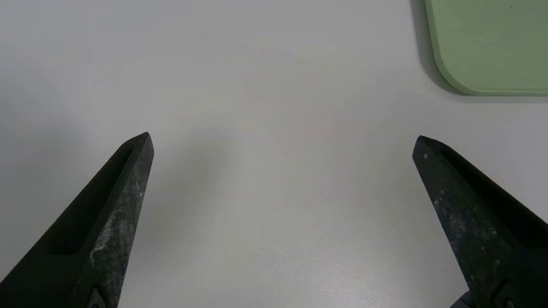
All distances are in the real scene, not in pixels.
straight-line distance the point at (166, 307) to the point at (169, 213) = 5.9 cm
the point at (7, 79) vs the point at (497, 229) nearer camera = the point at (497, 229)
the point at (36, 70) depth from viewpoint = 23.4 cm
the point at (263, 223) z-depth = 23.8 cm
